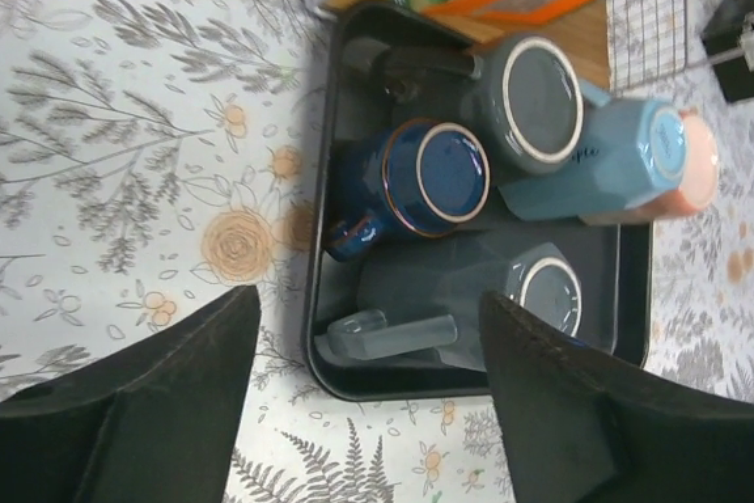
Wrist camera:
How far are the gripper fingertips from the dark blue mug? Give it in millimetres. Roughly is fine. The separation between the fingertips and the dark blue mug measures 111 millimeters.
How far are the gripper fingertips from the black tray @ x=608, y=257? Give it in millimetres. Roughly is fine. The separation between the fingertips and the black tray measures 386 millimeters.
